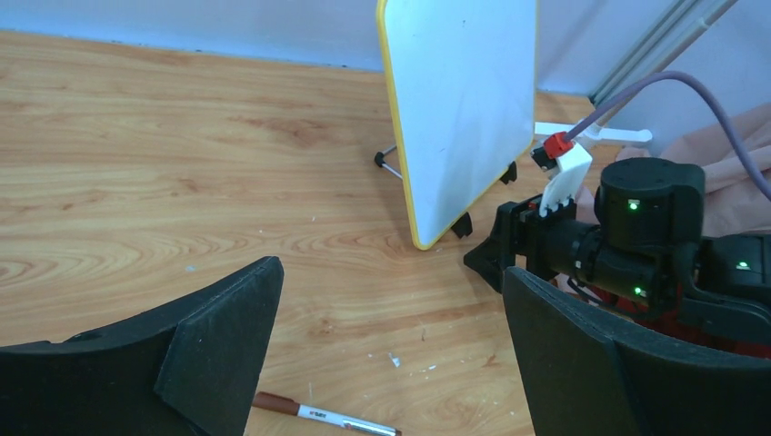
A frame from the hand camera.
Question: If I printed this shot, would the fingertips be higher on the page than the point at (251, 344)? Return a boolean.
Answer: True.

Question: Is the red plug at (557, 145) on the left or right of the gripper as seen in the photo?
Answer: Right.

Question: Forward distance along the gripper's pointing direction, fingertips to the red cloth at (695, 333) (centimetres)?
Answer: About 6 cm.

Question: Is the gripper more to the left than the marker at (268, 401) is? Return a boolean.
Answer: False

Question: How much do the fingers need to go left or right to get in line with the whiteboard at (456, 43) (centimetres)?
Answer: Right: 6 cm.

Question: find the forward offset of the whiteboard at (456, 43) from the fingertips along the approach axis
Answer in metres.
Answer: About 0.34 m.

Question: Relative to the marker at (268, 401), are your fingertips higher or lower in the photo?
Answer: Higher.

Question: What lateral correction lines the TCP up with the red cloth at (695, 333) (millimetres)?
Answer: Right: 250 mm.

